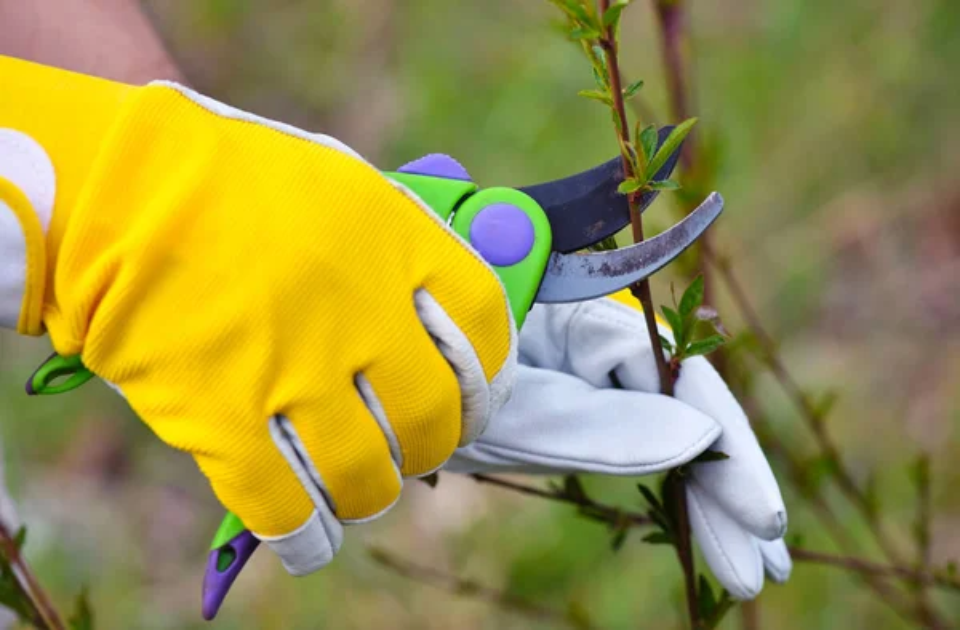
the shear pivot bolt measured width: 0.7 inches
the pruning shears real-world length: 8.1 inches
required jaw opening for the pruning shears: 2.2 inches
